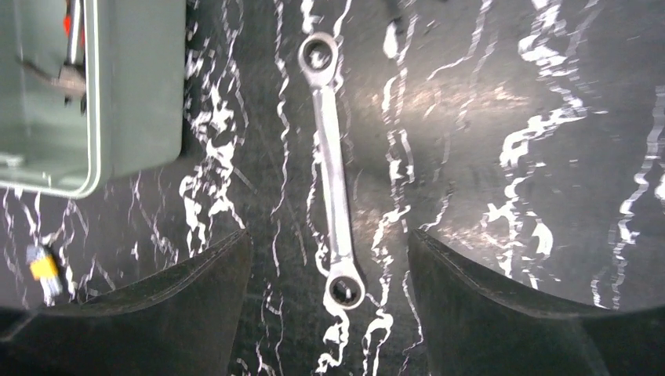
In this image, the toolbox at x=72, y=145 sits on the gripper's left.
Along the tool axis, the ratchet wrench at x=317, y=54 sits beyond the tool tip by 184 mm.
The along-axis distance from the fingertips to the toolbox at x=72, y=145 works out to 180 mm.
